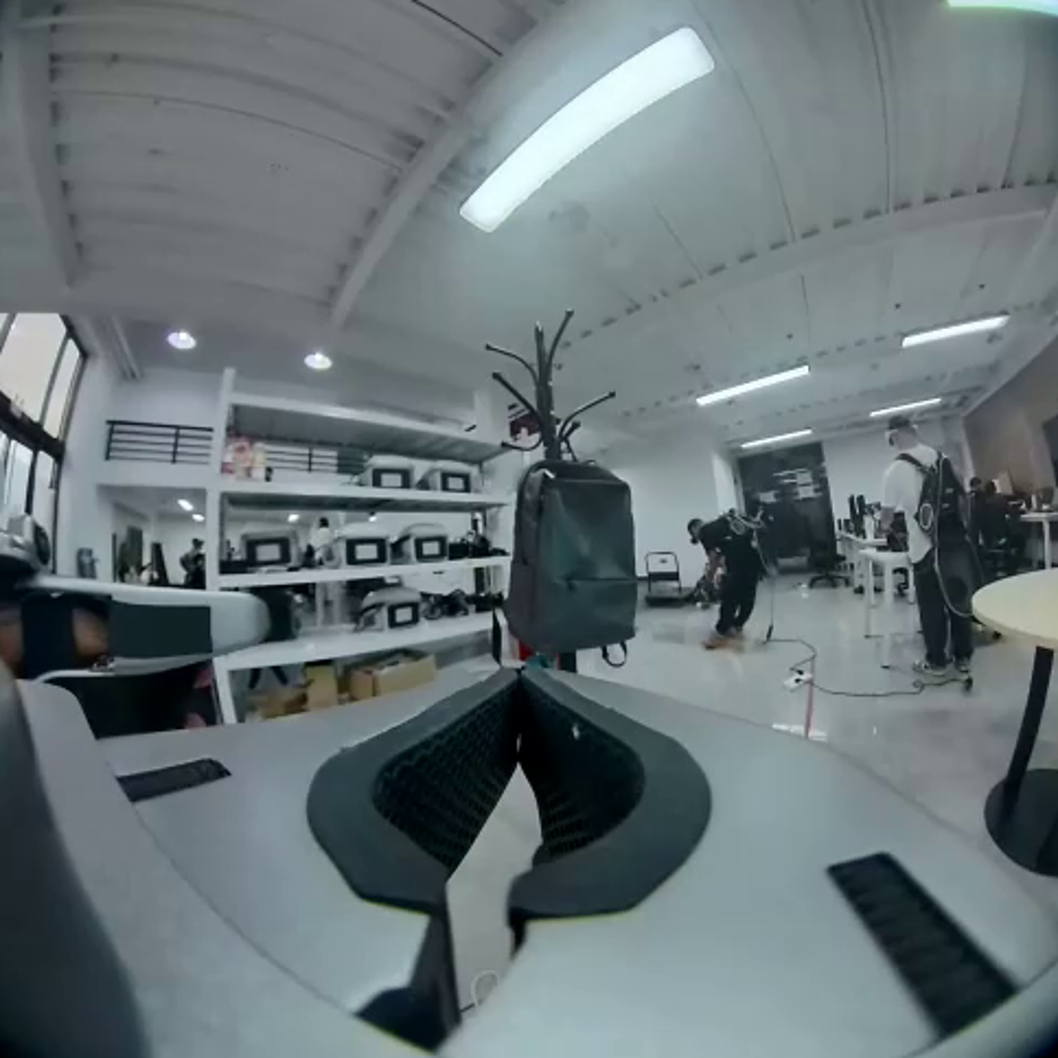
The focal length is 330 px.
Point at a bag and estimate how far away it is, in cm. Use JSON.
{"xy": [575, 588], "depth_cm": 64.5}
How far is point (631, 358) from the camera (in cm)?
299.9
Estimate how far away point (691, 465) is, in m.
4.506
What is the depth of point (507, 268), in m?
1.877
